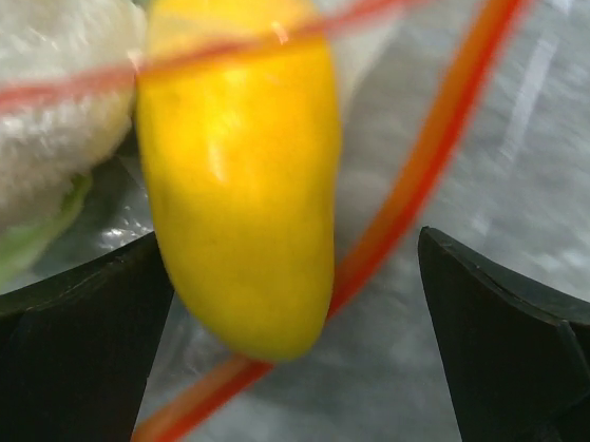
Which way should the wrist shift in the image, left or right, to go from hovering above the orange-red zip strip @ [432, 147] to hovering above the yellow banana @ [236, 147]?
left
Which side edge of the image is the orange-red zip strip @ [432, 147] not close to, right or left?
left
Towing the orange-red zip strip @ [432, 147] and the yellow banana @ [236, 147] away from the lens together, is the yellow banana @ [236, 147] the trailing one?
yes
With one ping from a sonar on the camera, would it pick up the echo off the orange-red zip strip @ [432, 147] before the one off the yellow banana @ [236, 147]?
no
